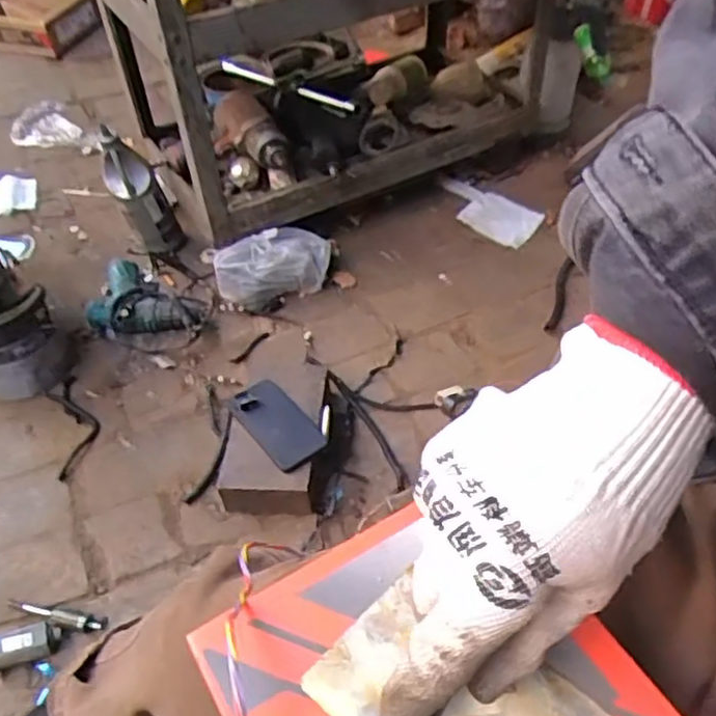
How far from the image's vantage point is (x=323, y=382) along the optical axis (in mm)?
1003

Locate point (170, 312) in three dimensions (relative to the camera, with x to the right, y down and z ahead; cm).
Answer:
(-29.0, -6.9, 112.8)

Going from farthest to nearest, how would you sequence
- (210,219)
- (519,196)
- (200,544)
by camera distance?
1. (519,196)
2. (210,219)
3. (200,544)

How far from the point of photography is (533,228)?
1.322 meters

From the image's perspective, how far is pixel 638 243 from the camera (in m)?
0.256

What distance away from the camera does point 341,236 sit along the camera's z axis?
1196mm

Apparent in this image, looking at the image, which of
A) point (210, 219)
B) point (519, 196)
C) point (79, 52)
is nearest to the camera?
point (210, 219)

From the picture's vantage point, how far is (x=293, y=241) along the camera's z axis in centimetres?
114.5

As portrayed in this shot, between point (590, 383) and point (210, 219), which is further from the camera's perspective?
point (210, 219)

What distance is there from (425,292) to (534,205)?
0.339m

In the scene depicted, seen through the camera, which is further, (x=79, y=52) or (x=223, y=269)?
(x=79, y=52)

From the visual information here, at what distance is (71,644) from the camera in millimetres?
802

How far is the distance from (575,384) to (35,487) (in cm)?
87.0

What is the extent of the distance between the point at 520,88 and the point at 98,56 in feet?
2.945

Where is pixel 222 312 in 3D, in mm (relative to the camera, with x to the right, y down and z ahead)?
(-218, -72, 1166)

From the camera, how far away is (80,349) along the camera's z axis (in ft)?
3.754

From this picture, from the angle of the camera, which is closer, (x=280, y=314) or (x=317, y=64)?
(x=280, y=314)

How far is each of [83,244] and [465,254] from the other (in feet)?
2.144

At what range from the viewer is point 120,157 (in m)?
1.094

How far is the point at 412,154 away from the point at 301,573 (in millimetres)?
1059

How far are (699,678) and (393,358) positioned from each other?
805 mm

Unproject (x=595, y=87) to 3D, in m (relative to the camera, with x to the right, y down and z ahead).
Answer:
(0.569, -0.646, 1.729)

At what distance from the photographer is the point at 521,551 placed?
0.716 ft
